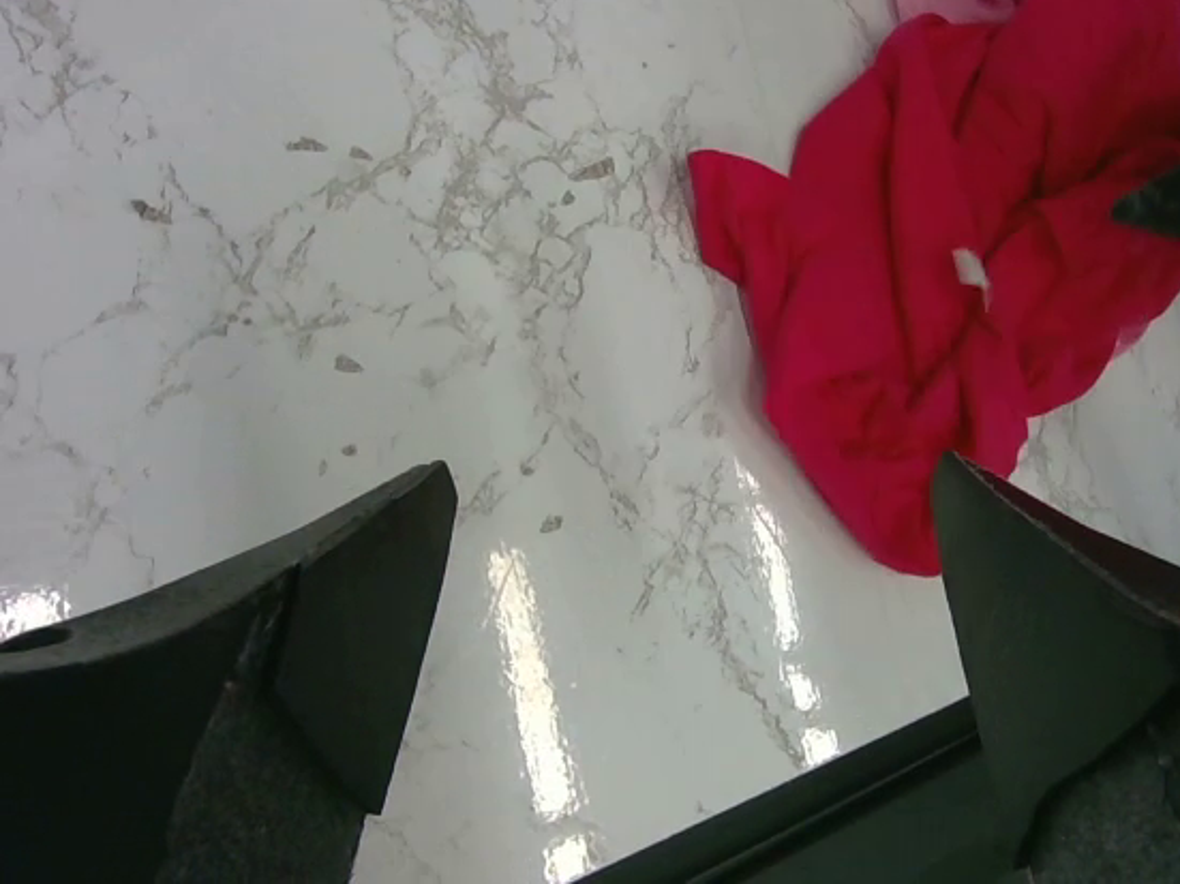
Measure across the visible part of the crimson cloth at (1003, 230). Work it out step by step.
Actual size ≈ 24.3 cm
Edge pixels: (887, 42), (1095, 379)
Size in pixels = sqrt((1095 - 887)^2 + (379 - 42)^2) = 396 px
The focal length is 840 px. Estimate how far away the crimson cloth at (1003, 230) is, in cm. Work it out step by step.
Distance from the camera = focal length * actual size / size in pixels = 840 * 24.3 / 396 = 51.5 cm
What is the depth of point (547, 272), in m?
0.378
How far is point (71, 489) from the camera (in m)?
0.275
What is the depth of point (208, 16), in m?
0.328
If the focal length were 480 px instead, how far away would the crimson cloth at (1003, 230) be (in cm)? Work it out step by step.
Distance from the camera = focal length * actual size / size in pixels = 480 * 24.3 / 396 = 29.5 cm
